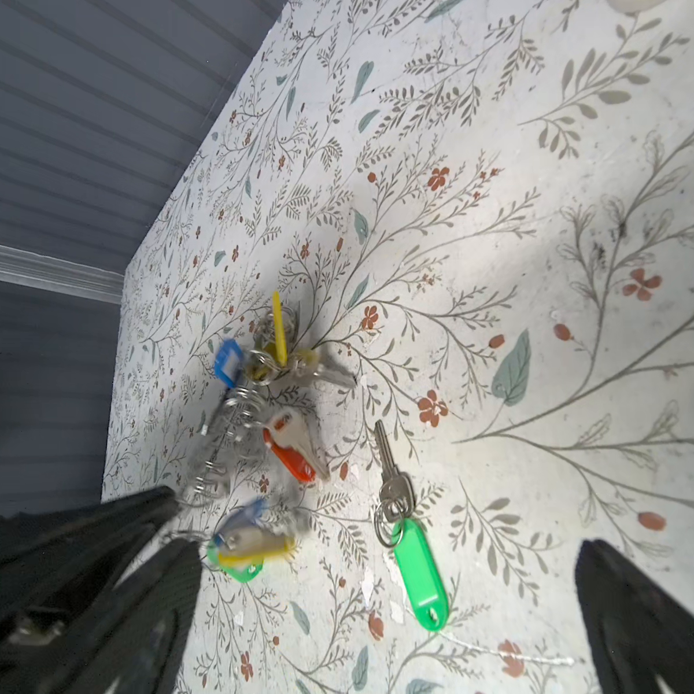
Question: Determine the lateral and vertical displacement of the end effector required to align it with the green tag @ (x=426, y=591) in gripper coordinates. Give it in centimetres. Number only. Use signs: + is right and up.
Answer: (+2.0, -10.2)

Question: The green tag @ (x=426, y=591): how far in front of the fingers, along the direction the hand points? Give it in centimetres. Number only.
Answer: 5.6

